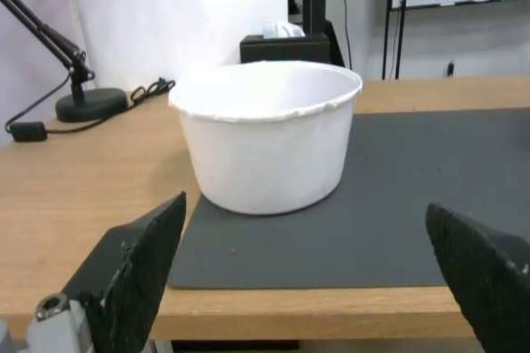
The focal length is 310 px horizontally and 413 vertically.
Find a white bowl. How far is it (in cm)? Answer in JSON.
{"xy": [267, 124], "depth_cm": 29.3}
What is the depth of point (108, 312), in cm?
7.8
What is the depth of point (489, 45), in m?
2.859
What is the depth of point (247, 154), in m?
0.310
